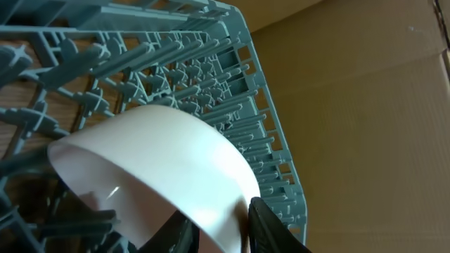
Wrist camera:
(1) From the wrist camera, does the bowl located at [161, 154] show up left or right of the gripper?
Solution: Left.
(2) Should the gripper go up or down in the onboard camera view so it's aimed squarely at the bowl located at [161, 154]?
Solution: Up.
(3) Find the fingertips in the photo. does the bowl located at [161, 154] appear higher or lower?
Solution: Higher.
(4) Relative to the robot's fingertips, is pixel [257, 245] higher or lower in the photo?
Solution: Lower.
